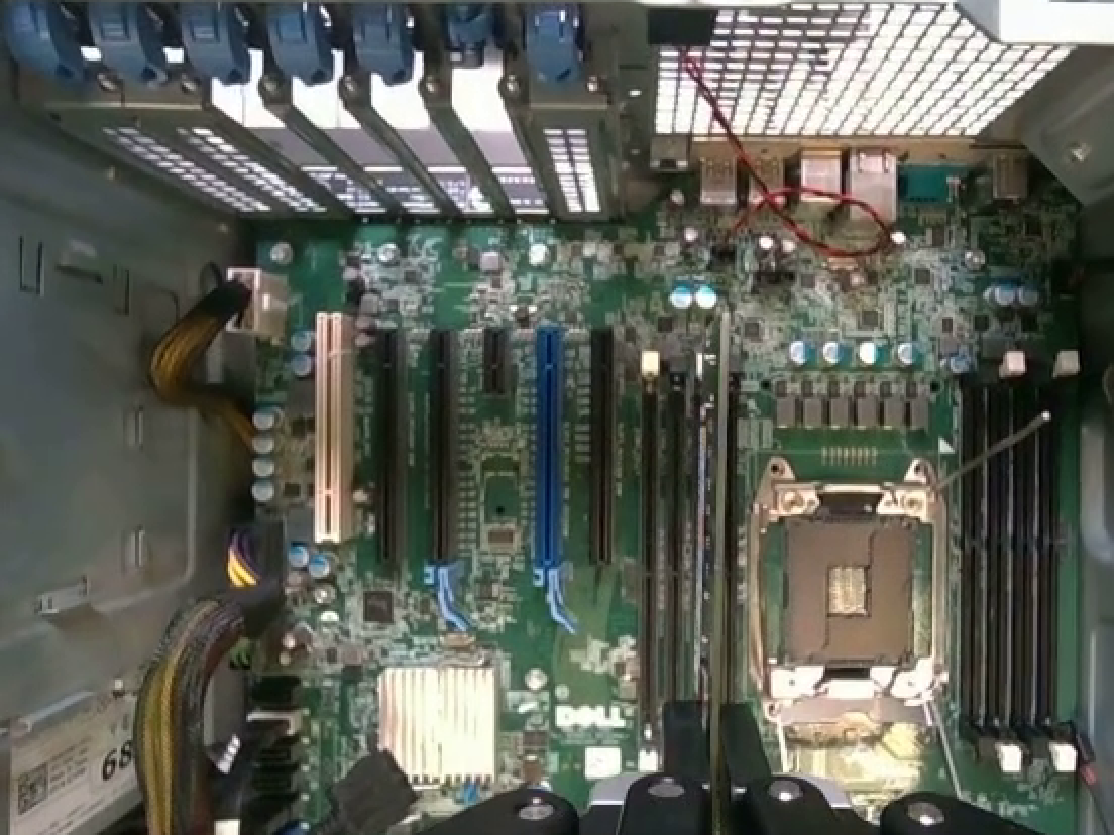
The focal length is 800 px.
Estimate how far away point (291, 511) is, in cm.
30.7
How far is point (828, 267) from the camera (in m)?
0.311
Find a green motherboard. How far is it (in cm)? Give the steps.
Position in the image: (513, 589)
Opposite edges: (259, 502), (1074, 502)
Size in pixels = 1074 - 259 = 815 px
Actual size ≈ 32.0 cm
Depth = focal length * actual size / size in pixels = 800 * 32.0 / 815 = 31.4 cm
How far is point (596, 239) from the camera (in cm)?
31.2
